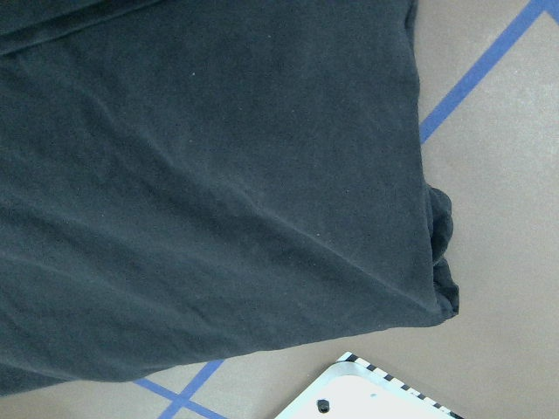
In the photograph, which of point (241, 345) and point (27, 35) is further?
point (241, 345)

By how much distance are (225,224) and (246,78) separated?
0.305ft

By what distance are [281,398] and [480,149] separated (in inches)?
10.03

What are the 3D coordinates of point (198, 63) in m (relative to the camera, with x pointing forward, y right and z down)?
(0.229, -0.047, -0.082)

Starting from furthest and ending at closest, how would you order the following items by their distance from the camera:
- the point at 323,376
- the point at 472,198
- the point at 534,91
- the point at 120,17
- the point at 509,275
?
the point at 323,376 > the point at 509,275 > the point at 472,198 > the point at 534,91 > the point at 120,17

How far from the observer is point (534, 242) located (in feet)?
0.94

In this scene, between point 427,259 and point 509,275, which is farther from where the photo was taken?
point 509,275

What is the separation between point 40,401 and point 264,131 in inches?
12.20

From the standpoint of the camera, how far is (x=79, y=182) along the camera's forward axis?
0.25 metres

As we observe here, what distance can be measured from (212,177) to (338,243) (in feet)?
0.29

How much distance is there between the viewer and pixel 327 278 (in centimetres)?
27.6

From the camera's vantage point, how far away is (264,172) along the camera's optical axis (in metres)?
0.24

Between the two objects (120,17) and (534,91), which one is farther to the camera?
(534,91)

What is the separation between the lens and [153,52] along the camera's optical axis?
0.23 meters

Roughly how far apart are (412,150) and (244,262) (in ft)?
0.42

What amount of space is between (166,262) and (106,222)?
48mm

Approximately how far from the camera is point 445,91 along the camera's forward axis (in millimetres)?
242

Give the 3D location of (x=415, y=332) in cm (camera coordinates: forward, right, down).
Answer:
(31.9, 10.6, 9.8)

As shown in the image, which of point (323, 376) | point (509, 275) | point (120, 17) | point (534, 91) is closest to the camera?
point (120, 17)

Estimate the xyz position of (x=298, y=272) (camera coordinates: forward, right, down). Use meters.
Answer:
(0.275, 0.012, 0.044)

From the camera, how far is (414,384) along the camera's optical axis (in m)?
0.34

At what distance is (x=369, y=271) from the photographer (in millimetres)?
262

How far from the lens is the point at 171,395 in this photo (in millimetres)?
347
